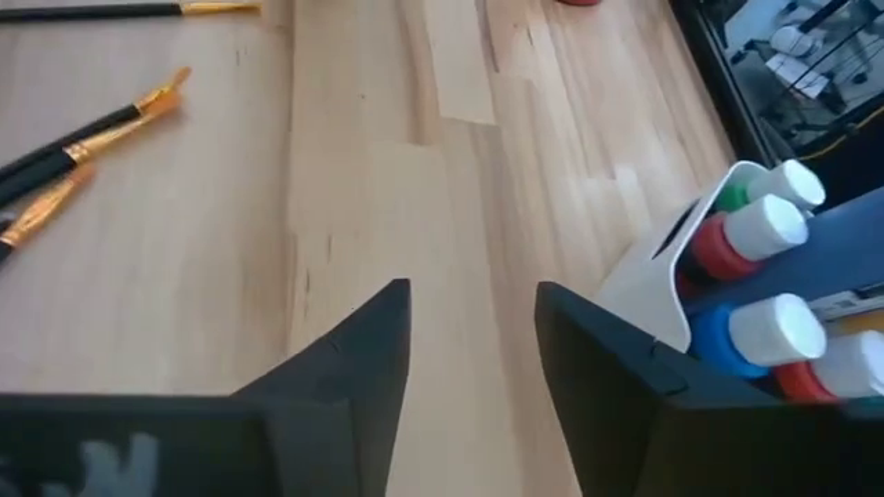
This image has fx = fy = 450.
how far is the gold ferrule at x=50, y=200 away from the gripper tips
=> approximately 194 millimeters
